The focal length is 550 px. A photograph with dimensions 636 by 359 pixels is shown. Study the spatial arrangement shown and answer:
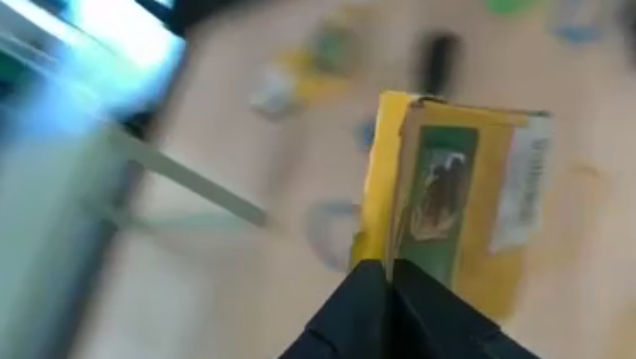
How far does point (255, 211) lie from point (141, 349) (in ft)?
0.565

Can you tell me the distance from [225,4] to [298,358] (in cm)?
73.9

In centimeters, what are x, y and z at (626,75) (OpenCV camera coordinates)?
(18.1, -6.1, 31.8)

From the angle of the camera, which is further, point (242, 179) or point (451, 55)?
point (242, 179)

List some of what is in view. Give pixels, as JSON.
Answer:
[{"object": "yellow printed box", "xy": [453, 210]}]

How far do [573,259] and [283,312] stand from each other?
0.694ft

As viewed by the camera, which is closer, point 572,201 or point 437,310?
point 437,310

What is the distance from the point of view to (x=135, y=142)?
0.401 metres

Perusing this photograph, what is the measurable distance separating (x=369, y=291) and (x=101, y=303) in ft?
1.908

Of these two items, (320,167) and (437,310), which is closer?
(437,310)

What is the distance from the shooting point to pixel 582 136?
0.318 meters

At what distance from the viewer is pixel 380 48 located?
19.37 inches

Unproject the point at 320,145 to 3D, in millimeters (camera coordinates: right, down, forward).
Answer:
(2, -29, 481)

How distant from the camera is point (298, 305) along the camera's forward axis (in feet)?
1.327

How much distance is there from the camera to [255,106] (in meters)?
0.587

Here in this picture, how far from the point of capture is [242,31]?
70.0 centimetres

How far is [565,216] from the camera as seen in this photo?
302 millimetres

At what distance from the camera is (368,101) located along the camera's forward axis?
466 millimetres
